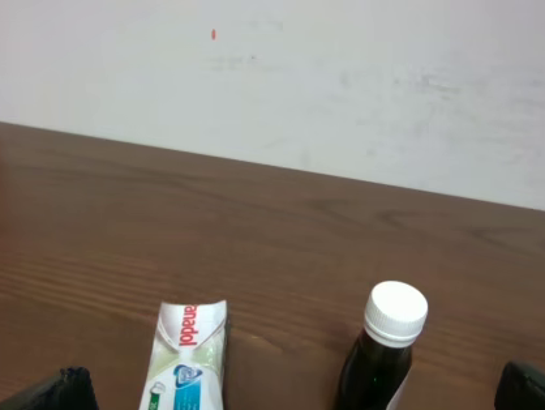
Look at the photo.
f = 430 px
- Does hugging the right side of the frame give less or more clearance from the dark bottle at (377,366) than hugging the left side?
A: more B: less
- B: less
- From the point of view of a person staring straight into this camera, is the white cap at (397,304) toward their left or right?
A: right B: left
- B: left
